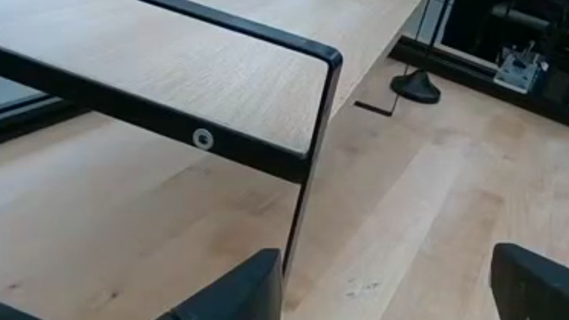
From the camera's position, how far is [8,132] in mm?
395

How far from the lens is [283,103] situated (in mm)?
189

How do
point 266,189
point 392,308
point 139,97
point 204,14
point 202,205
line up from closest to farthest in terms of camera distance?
point 204,14
point 139,97
point 392,308
point 202,205
point 266,189

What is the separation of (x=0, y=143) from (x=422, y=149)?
0.374 metres

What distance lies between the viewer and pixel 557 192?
0.483 m

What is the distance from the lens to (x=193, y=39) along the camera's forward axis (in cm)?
22.9

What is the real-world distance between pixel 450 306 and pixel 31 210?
0.917 ft

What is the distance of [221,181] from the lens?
1.302ft

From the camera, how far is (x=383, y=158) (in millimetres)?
477

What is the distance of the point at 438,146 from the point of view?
1.704 ft

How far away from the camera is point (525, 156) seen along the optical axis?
0.537 meters

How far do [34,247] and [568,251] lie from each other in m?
0.399

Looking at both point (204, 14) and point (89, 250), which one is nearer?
point (204, 14)

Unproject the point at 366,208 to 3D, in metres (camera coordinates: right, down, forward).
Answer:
(0.067, 0.040, 0.398)

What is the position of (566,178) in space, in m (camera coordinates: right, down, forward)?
(0.309, 0.020, 0.511)

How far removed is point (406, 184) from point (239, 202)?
0.520 feet

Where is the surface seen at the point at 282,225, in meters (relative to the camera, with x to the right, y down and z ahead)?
(-0.001, 0.048, 0.362)

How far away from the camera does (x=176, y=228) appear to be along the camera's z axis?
34.1 cm

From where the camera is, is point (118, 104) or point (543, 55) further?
point (543, 55)

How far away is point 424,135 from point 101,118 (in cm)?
32.3

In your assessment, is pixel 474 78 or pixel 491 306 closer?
pixel 491 306

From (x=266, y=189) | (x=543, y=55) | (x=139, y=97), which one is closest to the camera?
(x=139, y=97)

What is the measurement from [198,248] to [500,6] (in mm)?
903
